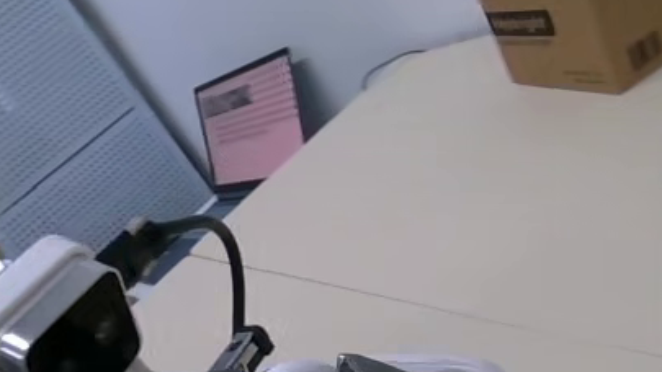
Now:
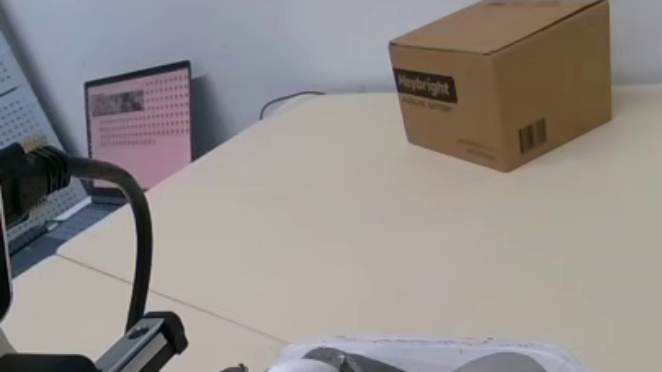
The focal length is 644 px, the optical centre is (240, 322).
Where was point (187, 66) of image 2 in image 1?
[286, 53]
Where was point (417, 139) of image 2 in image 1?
[520, 78]
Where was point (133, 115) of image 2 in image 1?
[243, 109]
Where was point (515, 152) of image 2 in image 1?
[627, 72]
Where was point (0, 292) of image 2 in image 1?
moved
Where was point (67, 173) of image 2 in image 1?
moved
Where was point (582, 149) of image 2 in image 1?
out of view
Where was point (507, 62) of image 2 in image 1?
out of view
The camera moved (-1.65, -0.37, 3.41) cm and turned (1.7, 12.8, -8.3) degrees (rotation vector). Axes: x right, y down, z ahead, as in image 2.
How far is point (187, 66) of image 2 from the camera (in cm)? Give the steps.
Same point in image 1: (286, 53)
Lens distortion: small
With the camera's turn undone = (286, 53) rotated by (-1.7, -12.8, 8.3) degrees = (179, 74)
Parallax in x = 179 − 187 = -8 px, too small to triangulate
Estimated depth ≈ 97.0 cm
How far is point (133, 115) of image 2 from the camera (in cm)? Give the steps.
Same point in image 1: (243, 109)
Lens distortion: small
With the camera's turn undone = (243, 109) rotated by (-1.7, -12.8, 8.3) degrees = (128, 118)
Parallax in x = 128 − 133 = -5 px, too small to triangulate
Estimated depth ≈ 107.0 cm
